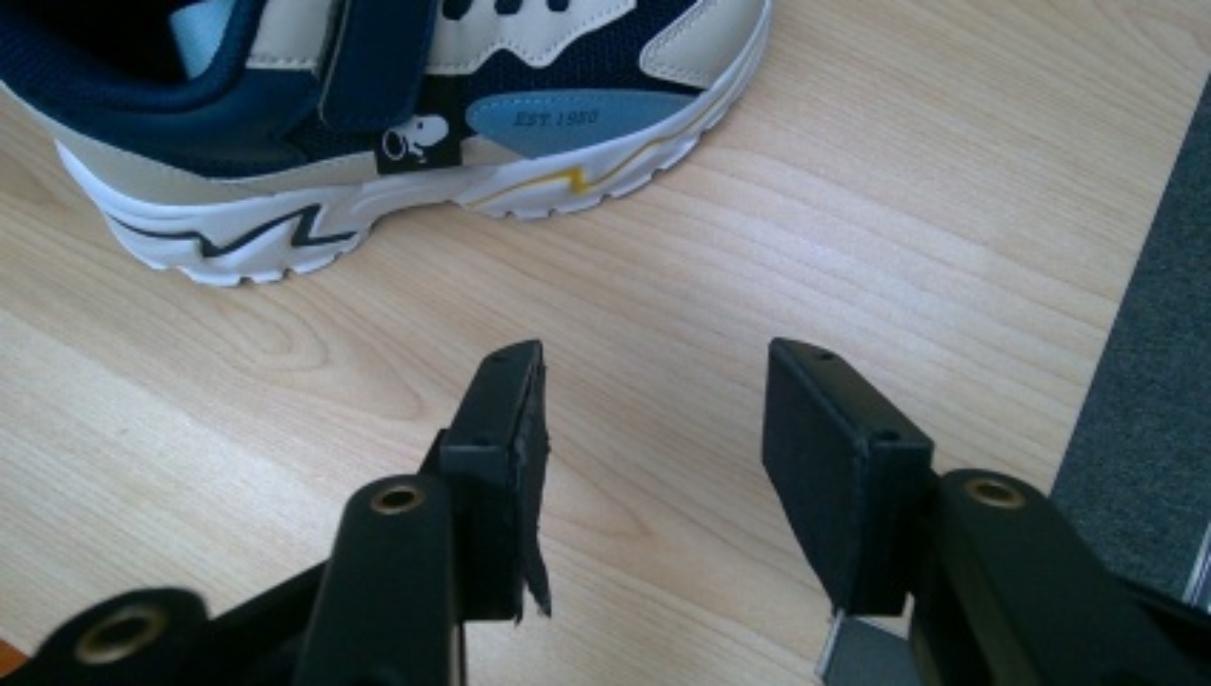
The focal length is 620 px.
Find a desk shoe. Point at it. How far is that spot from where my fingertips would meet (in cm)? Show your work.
Where the fingertips would meet: pixel (653, 379), depth ~ 11.2 cm
Desk shoe: pixel (258, 121), depth ~ 14.0 cm
Ahead = object depth - fingertip depth = 14.0 - 11.2 = 2.8 cm
Right of the fingertips ~ -8.7 cm
Down from the fingertips ~ -5.7 cm
Total distance = sqrt(ahead**2 + right**2 + down**2) = sqrt(2.8**2 + (-8.7)**2 + (-5.7)**2) = 10.8 cm
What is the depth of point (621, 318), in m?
0.20
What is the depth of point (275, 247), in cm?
19.3
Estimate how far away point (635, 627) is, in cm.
18.3
